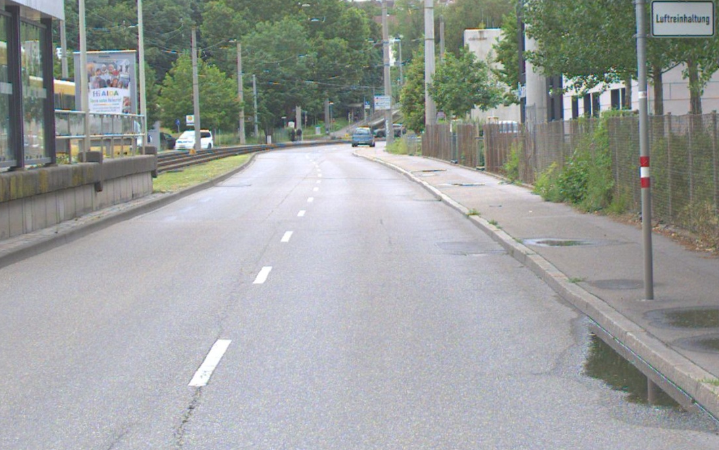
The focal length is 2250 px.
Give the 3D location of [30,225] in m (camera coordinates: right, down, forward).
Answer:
(-4.44, 0.01, 30.48)

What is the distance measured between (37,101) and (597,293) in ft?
43.4

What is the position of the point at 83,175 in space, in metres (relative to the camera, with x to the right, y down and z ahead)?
(-4.33, -0.77, 35.33)

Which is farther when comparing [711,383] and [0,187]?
[0,187]

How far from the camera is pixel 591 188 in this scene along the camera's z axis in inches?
1655

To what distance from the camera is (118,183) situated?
40536 mm

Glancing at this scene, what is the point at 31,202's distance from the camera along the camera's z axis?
30658 mm

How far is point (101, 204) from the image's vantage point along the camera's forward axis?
38.5m

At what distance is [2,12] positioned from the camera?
97.3 ft

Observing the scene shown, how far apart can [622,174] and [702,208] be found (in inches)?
318

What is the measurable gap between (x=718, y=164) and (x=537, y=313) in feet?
30.7

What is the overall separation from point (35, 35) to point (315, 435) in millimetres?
20667

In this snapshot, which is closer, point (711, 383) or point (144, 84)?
point (711, 383)

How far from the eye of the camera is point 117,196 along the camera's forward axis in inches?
1607

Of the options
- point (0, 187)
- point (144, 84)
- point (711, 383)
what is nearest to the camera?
point (711, 383)

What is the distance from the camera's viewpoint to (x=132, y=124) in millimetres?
44764

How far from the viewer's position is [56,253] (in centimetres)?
2892

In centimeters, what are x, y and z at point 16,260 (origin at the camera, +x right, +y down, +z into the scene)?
(-390, 39, 2566)

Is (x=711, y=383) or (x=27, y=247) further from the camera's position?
(x=27, y=247)

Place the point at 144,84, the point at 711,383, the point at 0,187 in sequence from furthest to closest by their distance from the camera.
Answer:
the point at 144,84 → the point at 0,187 → the point at 711,383

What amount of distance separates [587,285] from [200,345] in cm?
632

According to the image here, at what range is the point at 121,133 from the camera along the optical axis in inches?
1693

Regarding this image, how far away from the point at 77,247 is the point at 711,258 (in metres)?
9.48
